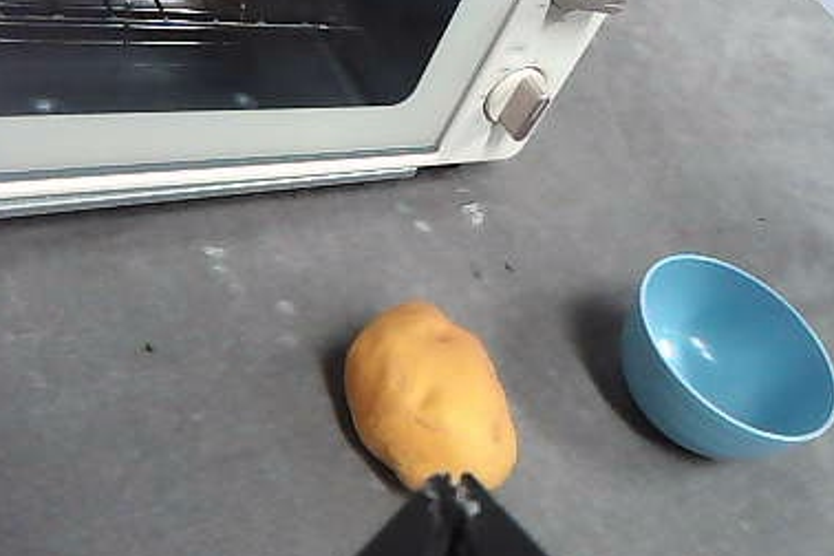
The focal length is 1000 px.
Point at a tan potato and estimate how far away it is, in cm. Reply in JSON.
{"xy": [426, 402], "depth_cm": 42.1}
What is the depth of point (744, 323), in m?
0.571
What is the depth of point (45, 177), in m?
0.426
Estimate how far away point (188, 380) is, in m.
0.432
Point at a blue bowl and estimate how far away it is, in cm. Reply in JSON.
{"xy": [726, 369], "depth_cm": 57.1}
